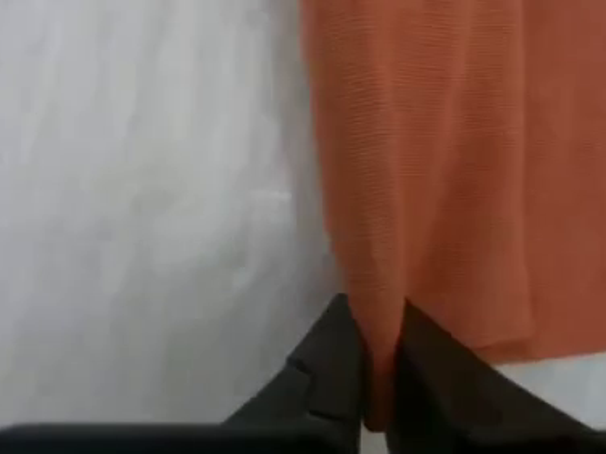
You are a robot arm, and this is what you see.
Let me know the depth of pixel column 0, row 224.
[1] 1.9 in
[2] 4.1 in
[2]
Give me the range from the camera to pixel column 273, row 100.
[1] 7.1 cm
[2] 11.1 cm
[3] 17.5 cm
[2]
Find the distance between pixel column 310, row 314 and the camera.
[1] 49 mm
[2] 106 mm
[2]
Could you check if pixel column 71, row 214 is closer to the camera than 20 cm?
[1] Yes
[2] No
[1]
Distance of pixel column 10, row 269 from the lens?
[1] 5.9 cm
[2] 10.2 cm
[2]
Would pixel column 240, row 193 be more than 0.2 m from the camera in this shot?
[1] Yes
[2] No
[2]
